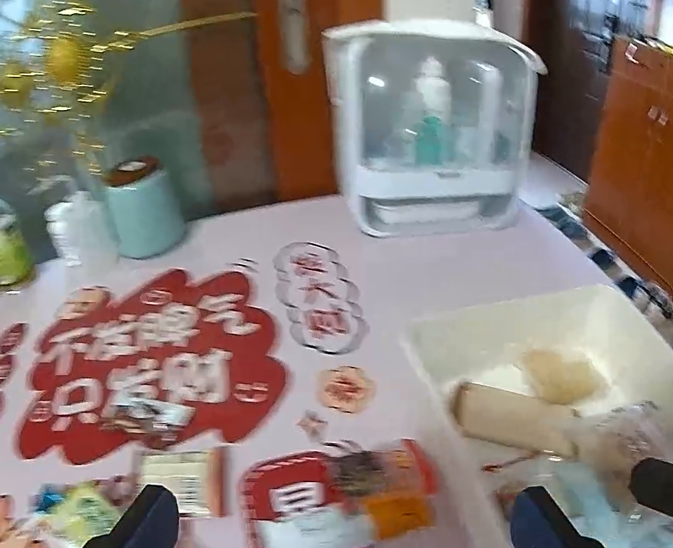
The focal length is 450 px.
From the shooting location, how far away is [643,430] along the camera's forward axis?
278mm

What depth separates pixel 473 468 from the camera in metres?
0.248

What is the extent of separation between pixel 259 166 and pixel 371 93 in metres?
0.277

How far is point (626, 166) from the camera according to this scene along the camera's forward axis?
1.727 meters

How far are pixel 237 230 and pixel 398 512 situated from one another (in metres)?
0.492

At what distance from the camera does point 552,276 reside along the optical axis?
0.550 m

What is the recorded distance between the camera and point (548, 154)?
2.946m

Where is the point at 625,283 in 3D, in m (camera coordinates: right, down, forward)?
(1.254, -0.023, 1.655)

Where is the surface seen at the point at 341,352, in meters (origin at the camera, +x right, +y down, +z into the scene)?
(0.005, 0.081, 0.454)

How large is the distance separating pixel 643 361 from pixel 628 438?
0.365 feet

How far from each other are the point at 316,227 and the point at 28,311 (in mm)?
458

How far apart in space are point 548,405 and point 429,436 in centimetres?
11.7

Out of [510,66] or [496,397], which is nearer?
[496,397]

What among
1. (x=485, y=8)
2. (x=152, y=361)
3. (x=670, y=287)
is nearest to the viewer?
(x=152, y=361)

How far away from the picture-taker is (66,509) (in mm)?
273

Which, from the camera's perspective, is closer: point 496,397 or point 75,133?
point 496,397

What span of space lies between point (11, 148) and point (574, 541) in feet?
2.725

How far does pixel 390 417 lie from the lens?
385mm

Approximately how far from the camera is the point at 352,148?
55.0 cm

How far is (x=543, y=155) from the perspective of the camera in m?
2.985

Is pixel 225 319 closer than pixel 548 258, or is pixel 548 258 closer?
pixel 225 319

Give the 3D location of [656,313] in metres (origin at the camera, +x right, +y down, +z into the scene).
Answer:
(1.291, 0.085, 1.467)

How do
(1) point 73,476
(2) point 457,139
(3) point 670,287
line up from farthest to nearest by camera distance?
(3) point 670,287 → (2) point 457,139 → (1) point 73,476
